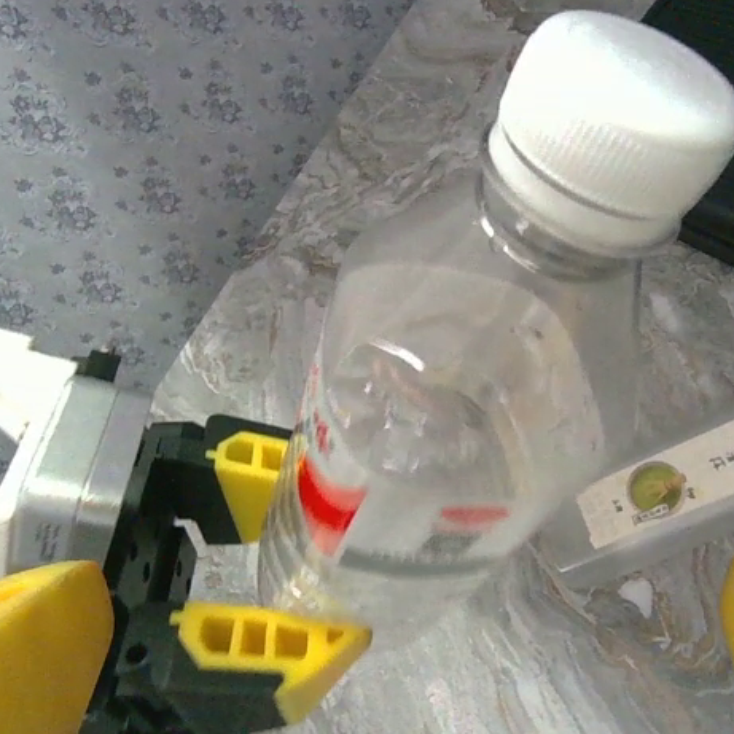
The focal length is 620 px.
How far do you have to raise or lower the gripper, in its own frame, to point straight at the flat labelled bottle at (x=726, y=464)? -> down by 11.0 cm
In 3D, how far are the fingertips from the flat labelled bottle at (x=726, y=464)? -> 26.7 cm
